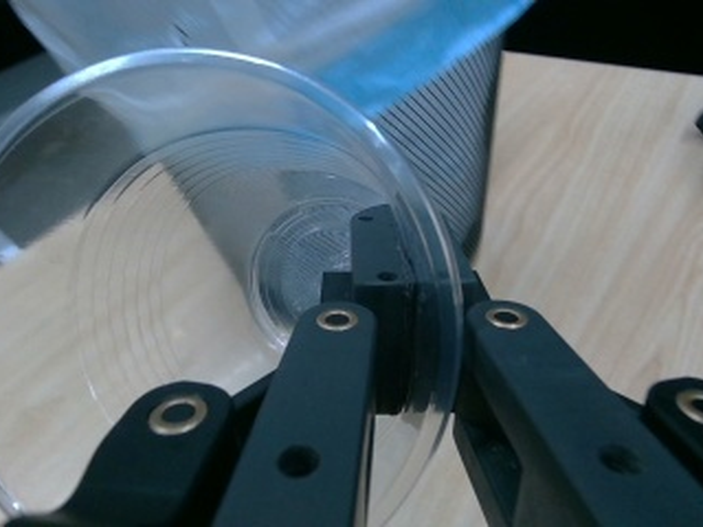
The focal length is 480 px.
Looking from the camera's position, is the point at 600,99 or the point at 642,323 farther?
the point at 600,99

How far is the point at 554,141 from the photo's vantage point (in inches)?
16.20

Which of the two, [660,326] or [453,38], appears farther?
[660,326]

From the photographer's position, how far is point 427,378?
0.090 m

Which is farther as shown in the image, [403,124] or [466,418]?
[403,124]

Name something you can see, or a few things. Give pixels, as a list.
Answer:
- clear plastic cup (198,273)

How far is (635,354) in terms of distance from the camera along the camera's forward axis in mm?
263

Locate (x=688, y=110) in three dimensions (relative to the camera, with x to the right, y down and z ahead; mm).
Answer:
(300, -136, 411)

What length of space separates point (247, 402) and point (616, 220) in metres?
0.340

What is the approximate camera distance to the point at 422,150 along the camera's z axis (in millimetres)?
265

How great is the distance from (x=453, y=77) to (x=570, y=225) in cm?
16.1

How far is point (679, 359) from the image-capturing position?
0.256 meters

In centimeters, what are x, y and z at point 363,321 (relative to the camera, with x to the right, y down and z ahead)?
(0.2, 1.0, 7.8)

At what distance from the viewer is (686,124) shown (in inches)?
15.69

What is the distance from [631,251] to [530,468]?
0.307 m

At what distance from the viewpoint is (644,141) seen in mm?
391

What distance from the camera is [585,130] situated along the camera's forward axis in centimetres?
41.6

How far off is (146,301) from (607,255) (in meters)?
0.284
